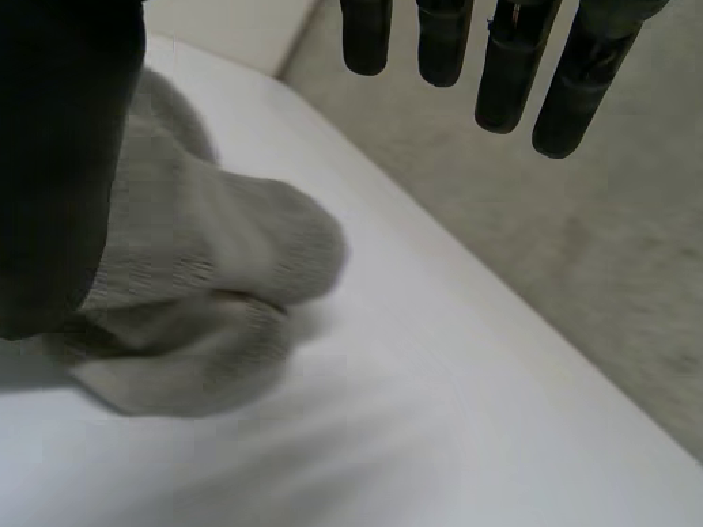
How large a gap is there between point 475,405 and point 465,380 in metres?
0.027

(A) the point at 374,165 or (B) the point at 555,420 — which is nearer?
(B) the point at 555,420

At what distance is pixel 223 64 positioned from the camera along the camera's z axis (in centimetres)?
85.1

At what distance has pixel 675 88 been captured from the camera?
0.604m

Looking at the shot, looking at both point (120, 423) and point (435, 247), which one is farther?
point (435, 247)

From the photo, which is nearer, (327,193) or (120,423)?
(120,423)

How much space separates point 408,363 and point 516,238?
0.363m

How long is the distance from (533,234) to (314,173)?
0.295 m

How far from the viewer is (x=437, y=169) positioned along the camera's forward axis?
0.790 metres

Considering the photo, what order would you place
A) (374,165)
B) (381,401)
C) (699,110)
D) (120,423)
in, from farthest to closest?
1. (374,165)
2. (699,110)
3. (381,401)
4. (120,423)

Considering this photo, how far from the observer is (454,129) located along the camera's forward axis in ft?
2.536

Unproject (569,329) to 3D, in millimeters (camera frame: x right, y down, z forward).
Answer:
(272, 83, 673)

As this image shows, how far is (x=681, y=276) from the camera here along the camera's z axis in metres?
0.599

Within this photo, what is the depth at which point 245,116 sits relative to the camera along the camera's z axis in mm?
680

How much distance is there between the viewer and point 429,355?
44.6 cm

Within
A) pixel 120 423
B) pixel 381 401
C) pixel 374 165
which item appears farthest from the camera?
pixel 374 165

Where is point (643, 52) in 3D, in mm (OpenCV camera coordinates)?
(340, -246, 623)

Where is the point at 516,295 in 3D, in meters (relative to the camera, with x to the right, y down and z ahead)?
(0.215, 0.042, 0.705)

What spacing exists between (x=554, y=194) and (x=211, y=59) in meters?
0.556

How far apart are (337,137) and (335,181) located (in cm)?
21.5

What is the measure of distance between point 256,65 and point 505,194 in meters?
0.498

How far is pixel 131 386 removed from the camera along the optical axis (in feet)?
0.825

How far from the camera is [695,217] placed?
1.939 ft
